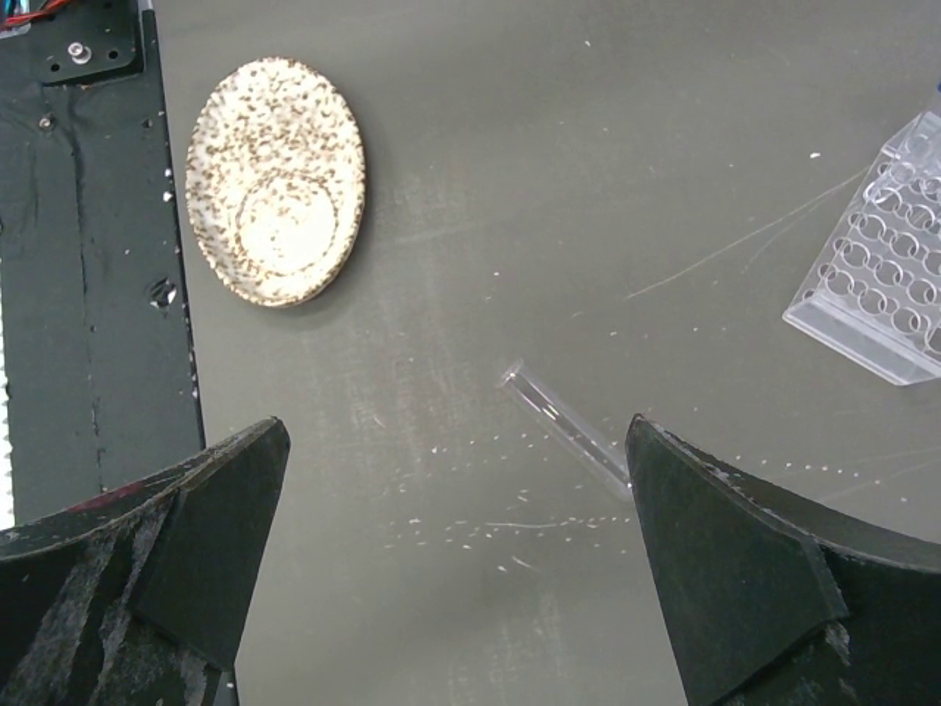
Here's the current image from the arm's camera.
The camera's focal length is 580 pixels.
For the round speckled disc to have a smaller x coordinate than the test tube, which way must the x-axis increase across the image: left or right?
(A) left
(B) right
B
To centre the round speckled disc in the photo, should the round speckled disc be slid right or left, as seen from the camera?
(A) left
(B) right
B
